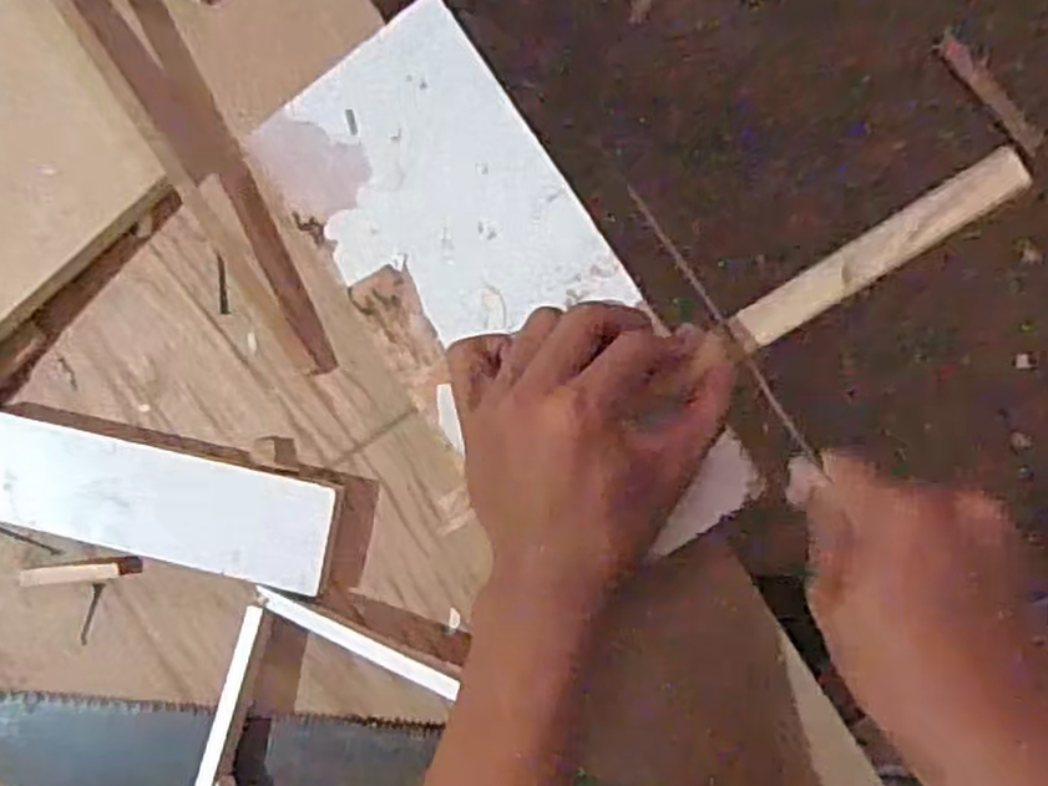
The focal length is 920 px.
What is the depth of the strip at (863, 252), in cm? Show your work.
Endpoints: (736, 342), (1024, 162)
Actual span ≈ 14.9 cm
Span in pixels = sqrt((1024 - 736)^2 + (342 - 162)^2) = 340 px
Depth = focal length * actual span / span in pixels = 920 * 14.9 / 340 = 40.3 cm
